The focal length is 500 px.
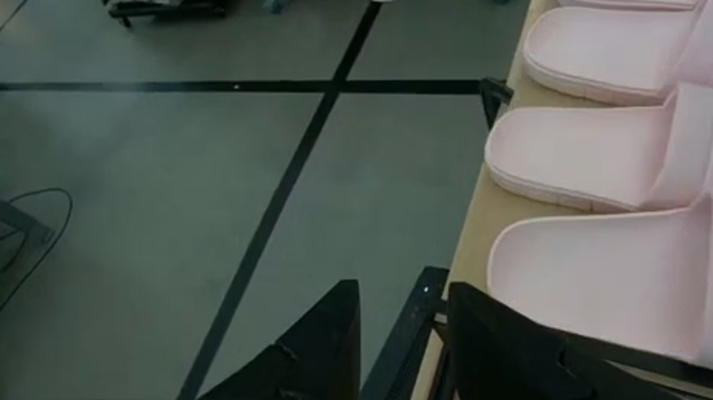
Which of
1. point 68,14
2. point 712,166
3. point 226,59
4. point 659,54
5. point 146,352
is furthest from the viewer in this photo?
point 68,14

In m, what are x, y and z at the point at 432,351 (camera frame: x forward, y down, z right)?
(0.509, 0.156, 0.078)

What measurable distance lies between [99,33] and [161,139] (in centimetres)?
141.0

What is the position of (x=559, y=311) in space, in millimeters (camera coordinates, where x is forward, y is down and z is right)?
(338, 76, 139)

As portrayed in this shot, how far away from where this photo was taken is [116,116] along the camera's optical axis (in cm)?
261.6

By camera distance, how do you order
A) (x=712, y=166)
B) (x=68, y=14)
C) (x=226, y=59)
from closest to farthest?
(x=712, y=166), (x=226, y=59), (x=68, y=14)

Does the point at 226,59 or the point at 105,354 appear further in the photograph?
the point at 226,59

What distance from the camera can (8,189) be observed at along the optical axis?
260.1 cm

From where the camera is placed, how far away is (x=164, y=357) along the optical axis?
64.85 inches

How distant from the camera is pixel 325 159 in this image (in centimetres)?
189.1

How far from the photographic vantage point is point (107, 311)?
1.860 metres

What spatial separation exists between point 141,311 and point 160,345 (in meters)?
0.184

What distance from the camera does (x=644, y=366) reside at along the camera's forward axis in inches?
11.97

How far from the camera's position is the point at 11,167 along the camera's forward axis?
8.899ft

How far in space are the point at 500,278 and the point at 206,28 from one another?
9.162 ft

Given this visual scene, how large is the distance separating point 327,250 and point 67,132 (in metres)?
1.878

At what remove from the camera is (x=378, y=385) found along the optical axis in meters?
0.857

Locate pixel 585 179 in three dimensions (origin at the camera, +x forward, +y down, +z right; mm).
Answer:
(370, -15, 170)

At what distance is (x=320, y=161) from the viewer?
1.902 m

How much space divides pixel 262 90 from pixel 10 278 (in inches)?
54.74

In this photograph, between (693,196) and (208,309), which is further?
(208,309)

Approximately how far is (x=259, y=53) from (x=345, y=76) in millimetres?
582

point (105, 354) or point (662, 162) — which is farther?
point (105, 354)
